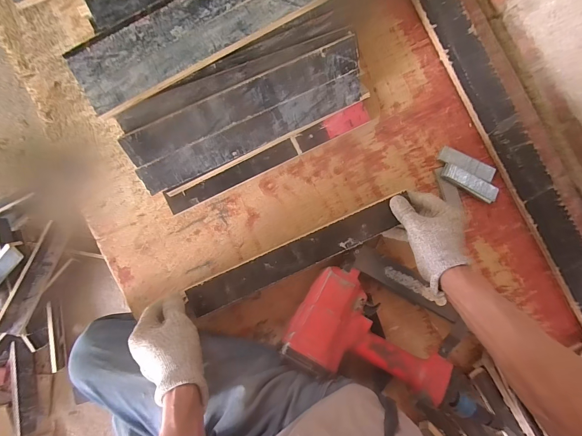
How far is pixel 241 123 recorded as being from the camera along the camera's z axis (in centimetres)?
44.9

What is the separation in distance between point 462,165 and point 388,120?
14.9 cm

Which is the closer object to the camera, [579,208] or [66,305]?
[579,208]

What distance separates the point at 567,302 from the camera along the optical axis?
53.1cm

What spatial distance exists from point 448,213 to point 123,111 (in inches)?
18.43

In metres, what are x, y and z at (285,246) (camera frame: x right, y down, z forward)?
(-0.009, 0.045, 0.453)

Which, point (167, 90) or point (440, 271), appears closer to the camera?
point (440, 271)

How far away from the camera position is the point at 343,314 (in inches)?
17.41

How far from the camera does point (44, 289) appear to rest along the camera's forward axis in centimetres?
101.7

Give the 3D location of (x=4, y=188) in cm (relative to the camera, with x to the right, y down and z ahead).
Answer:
(-107.5, -11.0, 110.8)

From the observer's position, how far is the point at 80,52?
405 mm

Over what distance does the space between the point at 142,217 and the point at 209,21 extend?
1.050 ft

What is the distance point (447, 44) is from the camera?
51.0 centimetres

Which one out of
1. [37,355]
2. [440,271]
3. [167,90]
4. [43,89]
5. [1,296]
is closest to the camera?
[440,271]

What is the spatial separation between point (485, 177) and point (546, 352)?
1.025ft

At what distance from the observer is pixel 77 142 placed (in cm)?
50.3

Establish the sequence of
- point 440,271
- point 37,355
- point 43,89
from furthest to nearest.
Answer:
point 37,355
point 43,89
point 440,271

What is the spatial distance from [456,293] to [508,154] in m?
0.303

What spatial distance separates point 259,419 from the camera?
1.274ft

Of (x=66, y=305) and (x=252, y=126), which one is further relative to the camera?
(x=66, y=305)

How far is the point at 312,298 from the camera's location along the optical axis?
17.68 inches

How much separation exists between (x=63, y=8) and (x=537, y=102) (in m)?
0.864

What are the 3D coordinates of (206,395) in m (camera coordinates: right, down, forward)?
(-0.104, 0.217, 0.361)
